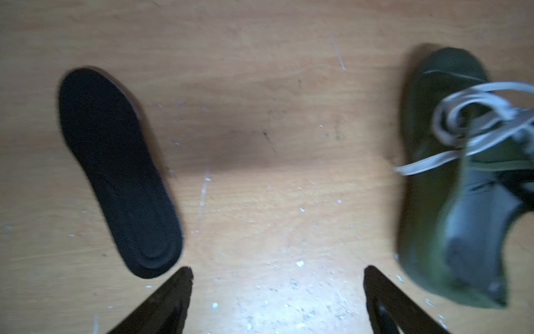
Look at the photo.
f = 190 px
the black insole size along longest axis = 9 inches
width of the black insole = 3 inches
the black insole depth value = 8 inches
